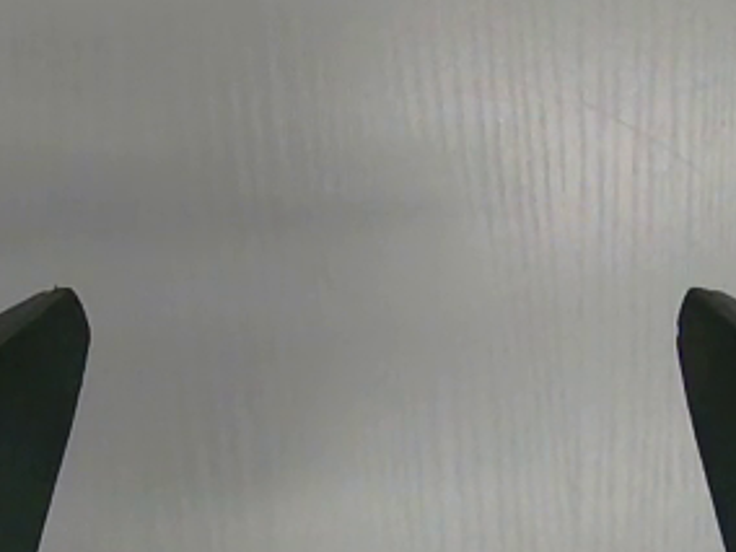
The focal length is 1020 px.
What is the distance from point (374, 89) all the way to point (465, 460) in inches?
3.84

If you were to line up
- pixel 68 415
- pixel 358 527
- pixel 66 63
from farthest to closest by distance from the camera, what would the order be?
pixel 358 527
pixel 66 63
pixel 68 415

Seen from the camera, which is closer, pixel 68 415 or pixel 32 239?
pixel 68 415

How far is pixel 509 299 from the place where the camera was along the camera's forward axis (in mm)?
260

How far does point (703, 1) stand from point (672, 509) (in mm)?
132

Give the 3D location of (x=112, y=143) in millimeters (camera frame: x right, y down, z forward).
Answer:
(-63, -33, 250)

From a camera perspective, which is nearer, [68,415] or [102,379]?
[68,415]

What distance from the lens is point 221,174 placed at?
0.828 ft

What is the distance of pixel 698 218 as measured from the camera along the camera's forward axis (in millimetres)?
259

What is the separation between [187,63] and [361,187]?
5.3cm

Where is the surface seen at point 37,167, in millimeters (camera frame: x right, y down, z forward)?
(-81, -27, 250)

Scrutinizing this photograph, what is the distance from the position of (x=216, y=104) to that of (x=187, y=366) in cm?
6.6

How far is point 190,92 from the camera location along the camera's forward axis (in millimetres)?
249

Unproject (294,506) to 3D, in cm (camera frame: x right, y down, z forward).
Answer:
(-1.9, 5.9, 26.6)

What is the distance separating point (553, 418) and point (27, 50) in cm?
16.1

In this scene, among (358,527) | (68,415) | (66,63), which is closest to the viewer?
(68,415)

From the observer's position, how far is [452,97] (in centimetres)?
25.2

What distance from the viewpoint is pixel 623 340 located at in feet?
0.863

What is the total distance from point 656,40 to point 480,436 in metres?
0.111

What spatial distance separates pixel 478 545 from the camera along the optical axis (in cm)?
27.0

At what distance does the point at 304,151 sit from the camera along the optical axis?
0.252m

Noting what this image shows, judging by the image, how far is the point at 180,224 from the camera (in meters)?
0.254

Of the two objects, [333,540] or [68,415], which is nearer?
[68,415]
